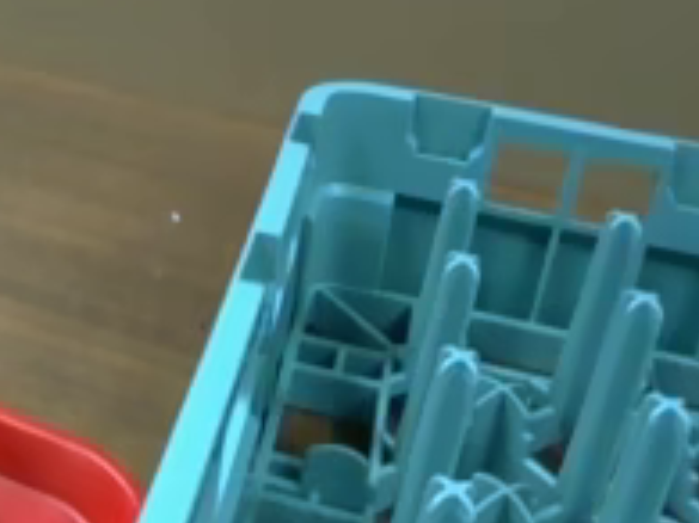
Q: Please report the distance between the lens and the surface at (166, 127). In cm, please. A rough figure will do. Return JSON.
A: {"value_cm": 62}
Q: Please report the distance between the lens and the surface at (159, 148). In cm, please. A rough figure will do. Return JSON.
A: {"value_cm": 60}
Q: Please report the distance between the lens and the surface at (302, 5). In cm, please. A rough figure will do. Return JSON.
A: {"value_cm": 61}
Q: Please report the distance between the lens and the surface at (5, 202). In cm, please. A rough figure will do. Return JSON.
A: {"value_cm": 52}
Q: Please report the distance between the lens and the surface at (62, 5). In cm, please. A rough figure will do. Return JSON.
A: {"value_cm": 64}
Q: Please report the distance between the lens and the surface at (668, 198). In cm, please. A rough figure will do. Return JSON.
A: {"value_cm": 45}
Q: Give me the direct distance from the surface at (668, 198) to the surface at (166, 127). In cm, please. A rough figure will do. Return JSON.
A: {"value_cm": 28}
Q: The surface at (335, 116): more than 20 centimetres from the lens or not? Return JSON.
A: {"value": true}
